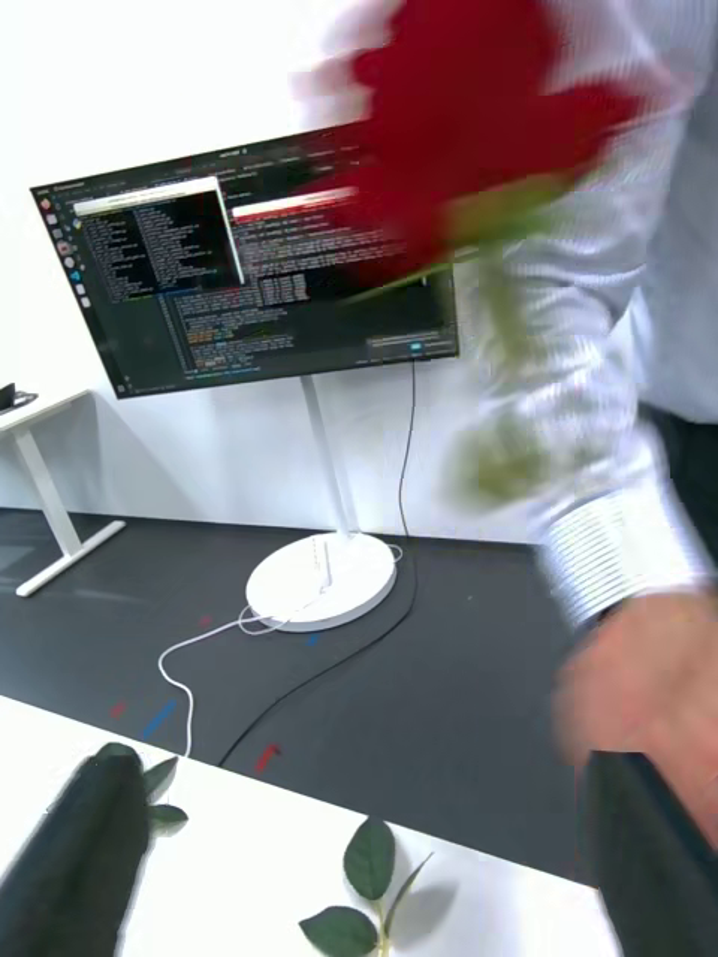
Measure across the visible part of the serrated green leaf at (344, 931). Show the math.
True size ≈ 5.4 cm
Endpoints: (302, 931), (376, 931)
Size in pixels = 376 - 302 = 74 px
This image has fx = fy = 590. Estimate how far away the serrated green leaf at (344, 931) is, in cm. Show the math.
Distance = focal length * true size / size in pixels = 590 * 5.4 / 74 = 43.1 cm
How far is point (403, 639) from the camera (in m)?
1.780
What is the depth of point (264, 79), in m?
1.596
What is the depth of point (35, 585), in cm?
249.4
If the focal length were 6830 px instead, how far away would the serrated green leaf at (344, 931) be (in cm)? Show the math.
Distance = focal length * true size / size in pixels = 6830 * 5.4 / 74 = 498.4 cm
